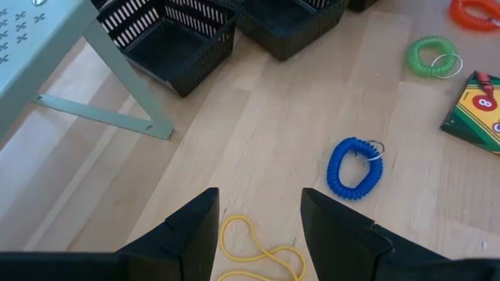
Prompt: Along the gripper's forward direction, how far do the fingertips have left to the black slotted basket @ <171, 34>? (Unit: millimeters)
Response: 296

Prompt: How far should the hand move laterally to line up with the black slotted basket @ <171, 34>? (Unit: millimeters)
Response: 96 to the left

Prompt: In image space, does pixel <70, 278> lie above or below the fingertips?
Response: below

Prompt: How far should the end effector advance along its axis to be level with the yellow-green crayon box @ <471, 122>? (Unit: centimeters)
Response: 13.2

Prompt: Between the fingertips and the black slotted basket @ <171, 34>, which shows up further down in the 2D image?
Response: the fingertips

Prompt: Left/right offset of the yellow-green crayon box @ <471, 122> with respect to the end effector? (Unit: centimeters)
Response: 19.5 to the right

